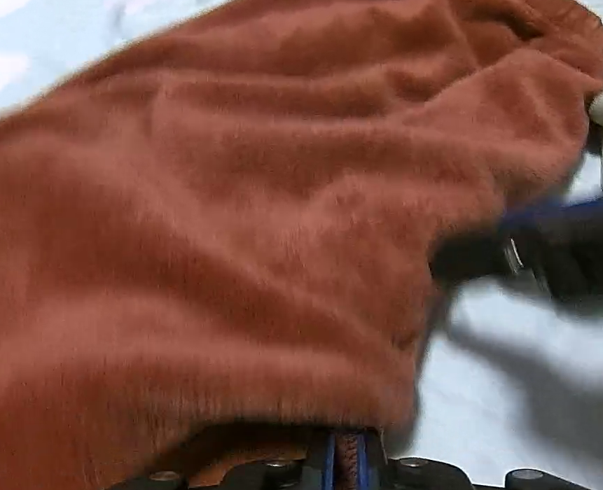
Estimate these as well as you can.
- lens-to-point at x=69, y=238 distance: 141 mm
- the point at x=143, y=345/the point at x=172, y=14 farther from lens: the point at x=172, y=14
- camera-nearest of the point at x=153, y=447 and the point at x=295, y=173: the point at x=153, y=447
